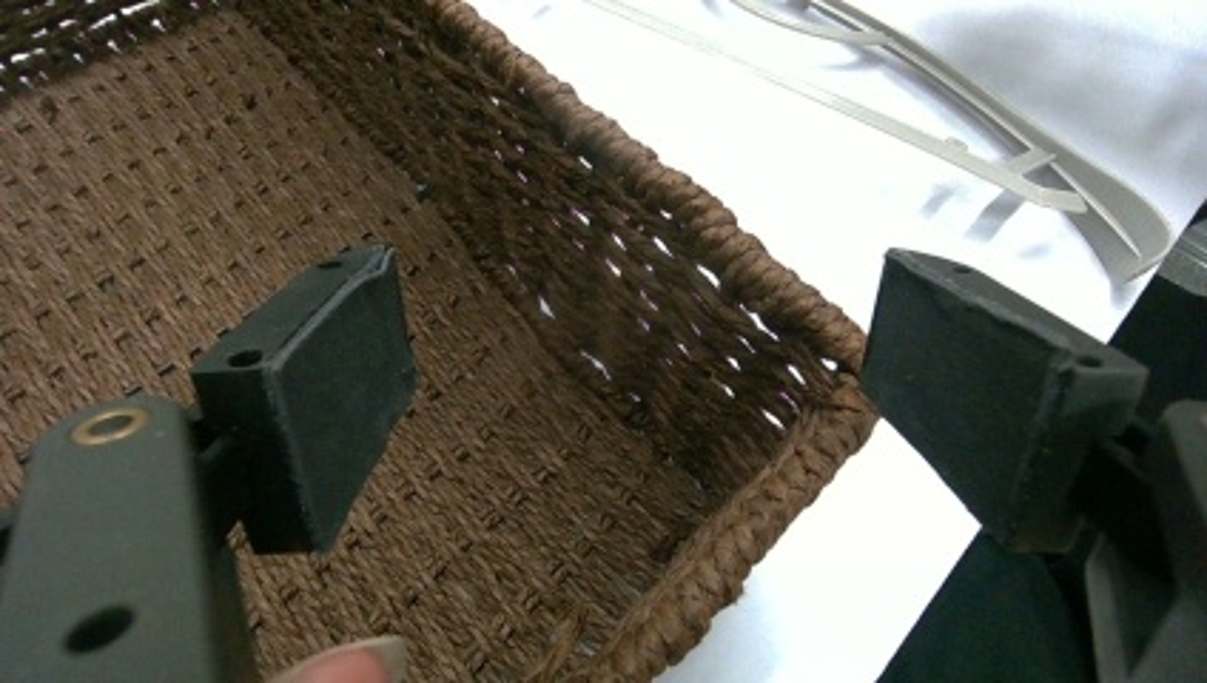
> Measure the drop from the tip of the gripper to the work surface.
12.6 cm
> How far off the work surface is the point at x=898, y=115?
0.0 cm
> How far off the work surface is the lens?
21.8 cm
